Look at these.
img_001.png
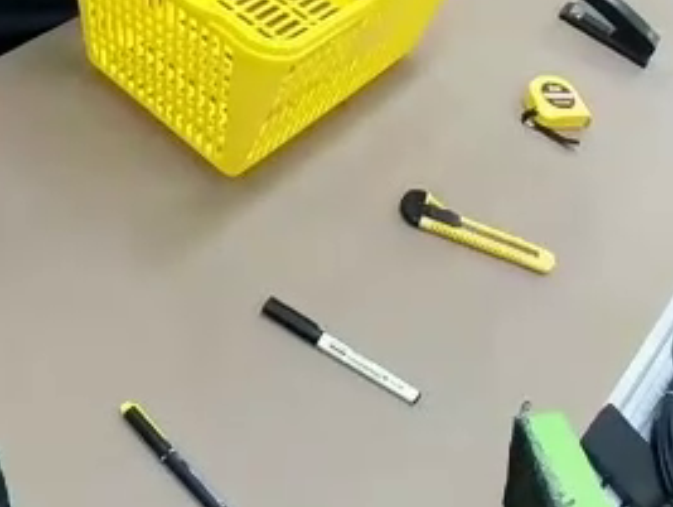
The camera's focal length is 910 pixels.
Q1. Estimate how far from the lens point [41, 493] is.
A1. 57.3 cm

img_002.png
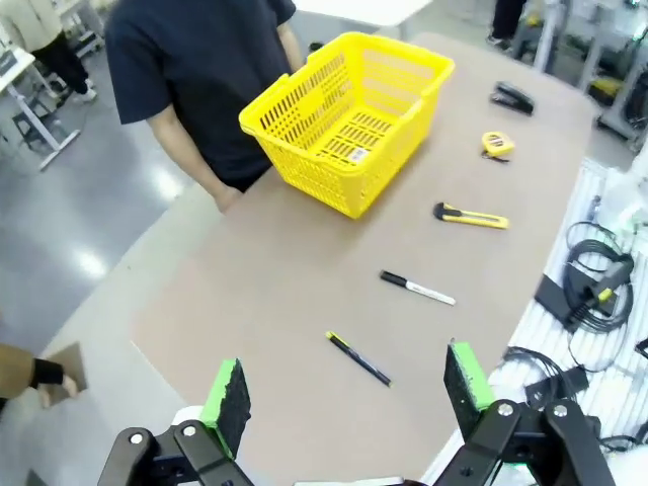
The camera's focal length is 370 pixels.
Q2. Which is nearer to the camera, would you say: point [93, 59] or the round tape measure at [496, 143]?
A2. the round tape measure at [496, 143]

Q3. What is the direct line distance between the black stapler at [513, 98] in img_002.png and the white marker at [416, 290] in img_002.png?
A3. 56.6 cm

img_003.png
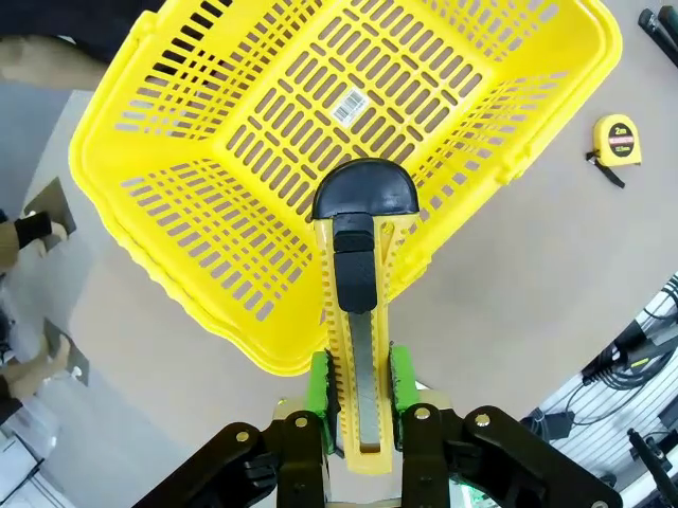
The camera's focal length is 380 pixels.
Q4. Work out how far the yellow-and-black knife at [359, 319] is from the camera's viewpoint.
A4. 13.0 cm

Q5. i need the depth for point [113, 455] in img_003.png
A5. 196.7 cm

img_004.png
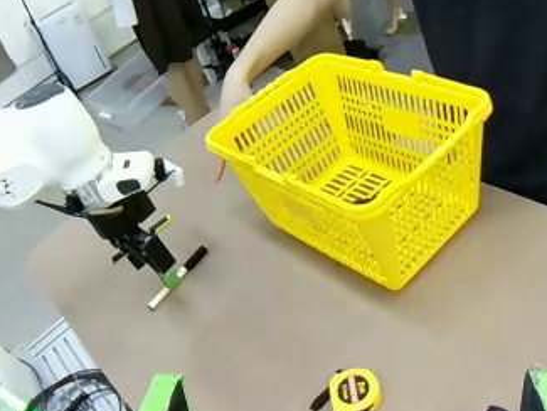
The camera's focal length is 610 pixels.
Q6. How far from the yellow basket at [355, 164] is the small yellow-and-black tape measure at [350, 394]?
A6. 44.8 cm

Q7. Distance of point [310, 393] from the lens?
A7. 72.8 cm

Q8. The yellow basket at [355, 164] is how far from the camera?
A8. 102.0 cm

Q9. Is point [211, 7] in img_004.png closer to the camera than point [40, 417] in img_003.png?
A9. nope

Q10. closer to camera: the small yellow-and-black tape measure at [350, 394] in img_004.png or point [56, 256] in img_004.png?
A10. the small yellow-and-black tape measure at [350, 394] in img_004.png

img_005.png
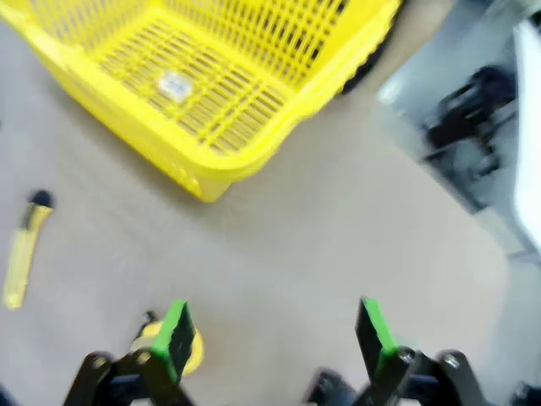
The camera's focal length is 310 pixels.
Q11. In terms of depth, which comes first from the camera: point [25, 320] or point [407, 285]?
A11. point [25, 320]

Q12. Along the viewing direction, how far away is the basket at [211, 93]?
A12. 36.9 cm

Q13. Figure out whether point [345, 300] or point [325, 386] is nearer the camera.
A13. point [325, 386]

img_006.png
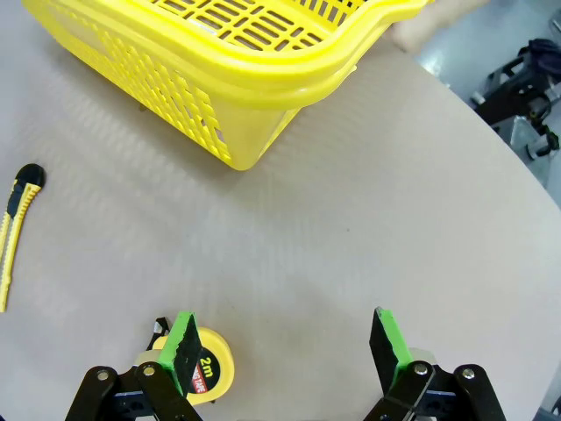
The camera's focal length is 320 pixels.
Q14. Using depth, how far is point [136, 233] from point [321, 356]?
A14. 18.3 cm

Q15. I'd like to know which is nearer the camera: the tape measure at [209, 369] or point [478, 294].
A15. the tape measure at [209, 369]

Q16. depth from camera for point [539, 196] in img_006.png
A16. 31.2 cm

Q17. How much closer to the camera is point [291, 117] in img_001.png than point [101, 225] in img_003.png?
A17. 74.1 cm

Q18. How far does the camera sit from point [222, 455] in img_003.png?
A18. 9.0 cm

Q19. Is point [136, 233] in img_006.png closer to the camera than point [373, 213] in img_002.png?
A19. yep

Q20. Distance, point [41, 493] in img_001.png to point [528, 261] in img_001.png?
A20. 44.9 cm

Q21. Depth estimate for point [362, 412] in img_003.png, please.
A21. 14.1 cm

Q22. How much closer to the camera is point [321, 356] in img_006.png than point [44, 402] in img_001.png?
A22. 36.6 cm

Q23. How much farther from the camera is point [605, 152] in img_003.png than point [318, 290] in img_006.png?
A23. 8.3 cm

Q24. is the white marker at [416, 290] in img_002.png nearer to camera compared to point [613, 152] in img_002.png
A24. yep

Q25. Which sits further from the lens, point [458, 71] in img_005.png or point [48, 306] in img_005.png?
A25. point [458, 71] in img_005.png

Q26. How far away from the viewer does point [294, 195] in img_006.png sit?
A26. 26.7 cm

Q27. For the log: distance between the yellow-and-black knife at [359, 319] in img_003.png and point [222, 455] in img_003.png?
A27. 6.4 cm

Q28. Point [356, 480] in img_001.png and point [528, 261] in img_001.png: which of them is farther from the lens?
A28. point [528, 261] in img_001.png

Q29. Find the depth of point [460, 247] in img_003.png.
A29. 41.3 cm

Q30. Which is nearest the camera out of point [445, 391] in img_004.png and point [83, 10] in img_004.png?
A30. point [445, 391] in img_004.png

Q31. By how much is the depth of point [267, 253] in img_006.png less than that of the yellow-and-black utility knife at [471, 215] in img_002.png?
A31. 40.6 cm

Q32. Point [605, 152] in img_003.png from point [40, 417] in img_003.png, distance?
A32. 317.4 cm

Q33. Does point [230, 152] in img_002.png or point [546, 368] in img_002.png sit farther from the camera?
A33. point [230, 152] in img_002.png

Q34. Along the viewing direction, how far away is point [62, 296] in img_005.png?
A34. 27.6 cm

